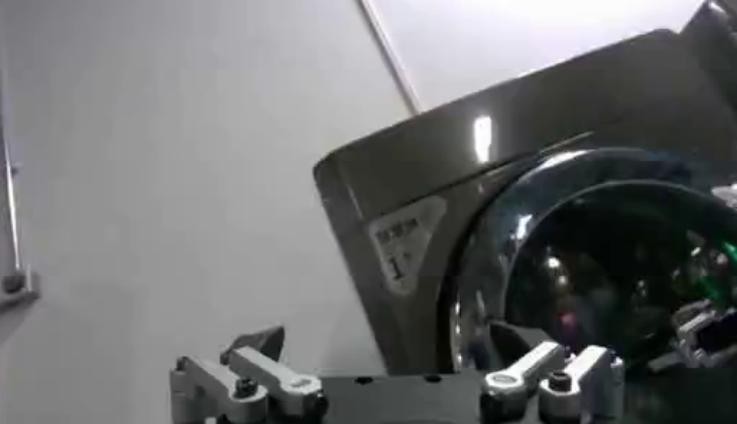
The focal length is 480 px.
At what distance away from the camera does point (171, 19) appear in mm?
1883

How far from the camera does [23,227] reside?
1569 mm

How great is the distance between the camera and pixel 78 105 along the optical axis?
5.756 feet

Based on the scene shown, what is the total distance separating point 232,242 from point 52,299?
0.583 m

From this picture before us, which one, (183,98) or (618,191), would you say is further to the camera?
(183,98)

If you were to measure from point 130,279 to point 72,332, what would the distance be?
22.1cm

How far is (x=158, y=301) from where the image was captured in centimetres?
142.7

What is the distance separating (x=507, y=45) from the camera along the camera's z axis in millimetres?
1673

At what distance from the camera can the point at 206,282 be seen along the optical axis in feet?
4.723

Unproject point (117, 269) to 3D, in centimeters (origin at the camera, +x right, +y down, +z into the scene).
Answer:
(-78.8, 18.1, 147.9)

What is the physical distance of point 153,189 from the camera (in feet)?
5.200

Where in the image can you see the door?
[627,270]

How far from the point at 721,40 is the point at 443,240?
0.605 metres

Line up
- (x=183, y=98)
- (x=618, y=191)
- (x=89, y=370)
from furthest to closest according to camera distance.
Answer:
(x=183, y=98)
(x=89, y=370)
(x=618, y=191)

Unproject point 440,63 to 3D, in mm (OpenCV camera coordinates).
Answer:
(251, -516, 1668)

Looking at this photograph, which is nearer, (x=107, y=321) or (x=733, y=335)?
(x=733, y=335)

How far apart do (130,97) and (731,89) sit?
1780mm

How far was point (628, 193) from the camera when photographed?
2.149 ft
